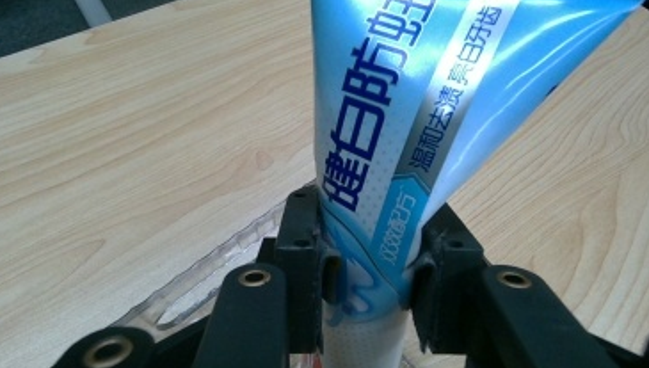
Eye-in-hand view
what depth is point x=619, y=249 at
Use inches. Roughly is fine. 10 in
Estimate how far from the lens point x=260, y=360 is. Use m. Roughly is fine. 0.05 m
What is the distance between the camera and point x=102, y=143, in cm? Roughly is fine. 25 cm
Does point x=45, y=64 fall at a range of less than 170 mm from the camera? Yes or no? no
